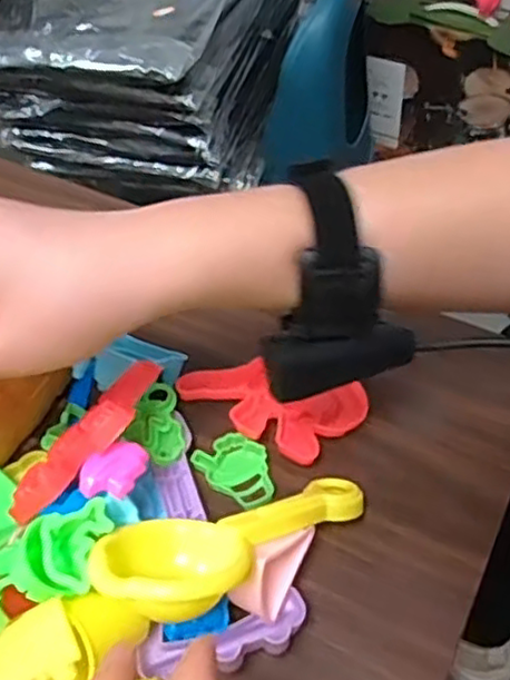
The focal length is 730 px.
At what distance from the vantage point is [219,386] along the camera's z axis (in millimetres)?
434

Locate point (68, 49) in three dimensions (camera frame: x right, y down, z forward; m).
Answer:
(-0.220, -0.343, 0.844)

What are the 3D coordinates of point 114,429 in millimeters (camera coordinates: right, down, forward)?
(-69, 43, 362)

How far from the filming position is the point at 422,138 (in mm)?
1424

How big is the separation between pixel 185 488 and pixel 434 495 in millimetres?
137

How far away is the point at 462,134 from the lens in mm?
1390

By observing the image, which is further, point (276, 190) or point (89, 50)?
point (89, 50)

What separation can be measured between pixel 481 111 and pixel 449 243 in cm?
114.1

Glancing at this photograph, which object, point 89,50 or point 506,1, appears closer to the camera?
point 89,50

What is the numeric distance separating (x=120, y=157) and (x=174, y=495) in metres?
0.678

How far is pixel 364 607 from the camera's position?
0.372 metres

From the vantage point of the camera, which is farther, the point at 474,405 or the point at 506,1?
the point at 506,1

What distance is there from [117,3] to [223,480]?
0.707 meters

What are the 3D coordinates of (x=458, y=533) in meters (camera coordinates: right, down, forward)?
(0.108, 0.102, 0.393)

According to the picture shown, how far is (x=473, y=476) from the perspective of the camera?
0.413 meters

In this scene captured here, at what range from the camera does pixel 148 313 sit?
301 millimetres

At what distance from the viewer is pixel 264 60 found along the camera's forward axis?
3.361 feet

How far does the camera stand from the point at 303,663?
0.357m

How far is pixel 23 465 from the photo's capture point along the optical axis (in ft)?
1.387

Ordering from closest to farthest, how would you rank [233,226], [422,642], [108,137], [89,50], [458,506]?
[233,226], [422,642], [458,506], [89,50], [108,137]

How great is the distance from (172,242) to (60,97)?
704 millimetres

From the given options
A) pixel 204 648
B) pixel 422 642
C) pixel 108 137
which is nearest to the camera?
pixel 204 648

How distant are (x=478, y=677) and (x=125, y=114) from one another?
0.797 m
